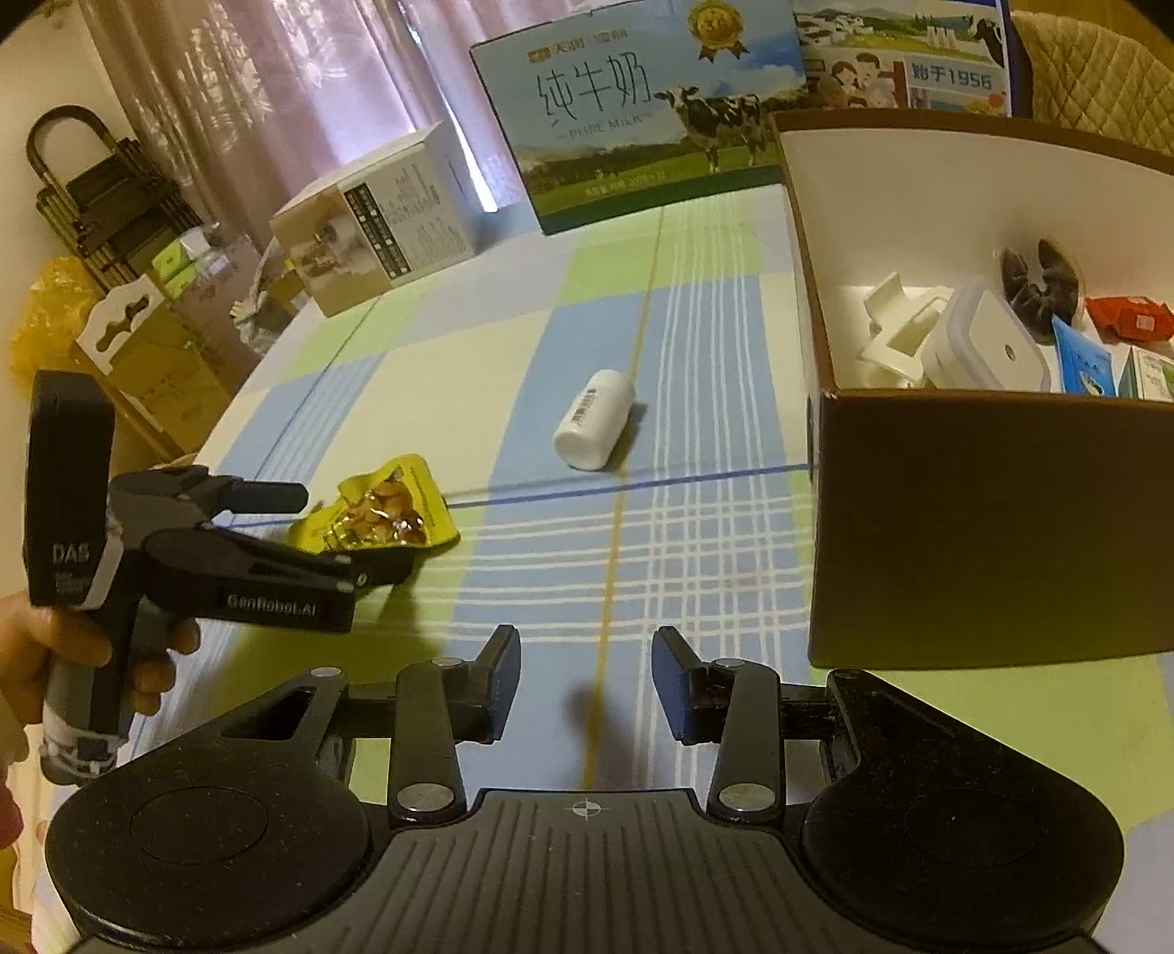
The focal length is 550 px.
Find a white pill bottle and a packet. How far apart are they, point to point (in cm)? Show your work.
White pill bottle: at (595, 419), depth ~ 25.0 cm
Packet: at (389, 507), depth ~ 27.5 cm
Difference in the image plane ~ 11.4 cm
Depth difference = 27.5 - 25.0 = 2.5 cm
Total distance = sqrt(difference in the image plane**2 + depth difference**2) = sqrt(11.4**2 + 2.5**2) = 11.7 cm
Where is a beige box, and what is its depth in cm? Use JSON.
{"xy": [375, 221], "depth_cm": 44.9}
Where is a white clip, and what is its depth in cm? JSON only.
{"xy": [896, 331], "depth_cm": 22.2}
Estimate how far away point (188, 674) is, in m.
0.261
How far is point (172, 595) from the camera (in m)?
0.147
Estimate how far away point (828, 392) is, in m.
0.087
